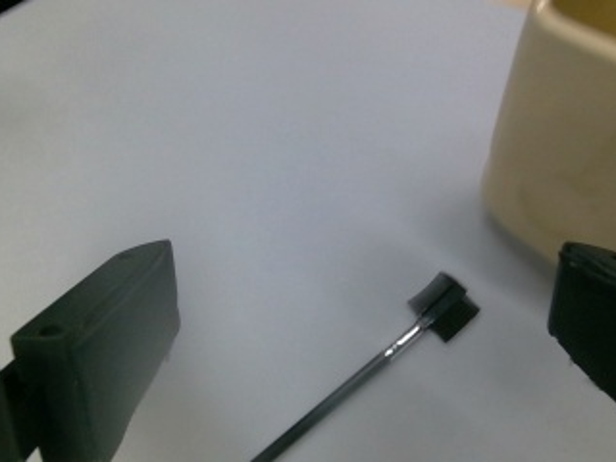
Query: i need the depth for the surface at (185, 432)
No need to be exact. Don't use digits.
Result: Nineteen centimetres.
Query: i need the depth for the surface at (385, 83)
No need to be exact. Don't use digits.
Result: Twenty-eight centimetres.
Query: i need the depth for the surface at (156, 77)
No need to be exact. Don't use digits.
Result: Thirty-two centimetres.
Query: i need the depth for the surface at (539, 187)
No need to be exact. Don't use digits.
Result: Seventeen centimetres.
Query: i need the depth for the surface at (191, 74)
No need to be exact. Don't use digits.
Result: Thirty-two centimetres.
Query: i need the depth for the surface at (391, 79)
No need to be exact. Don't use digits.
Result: Twenty-eight centimetres.
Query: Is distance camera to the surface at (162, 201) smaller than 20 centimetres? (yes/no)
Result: No.
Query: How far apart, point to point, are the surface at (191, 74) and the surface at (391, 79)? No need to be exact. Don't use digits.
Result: Fifteen centimetres.
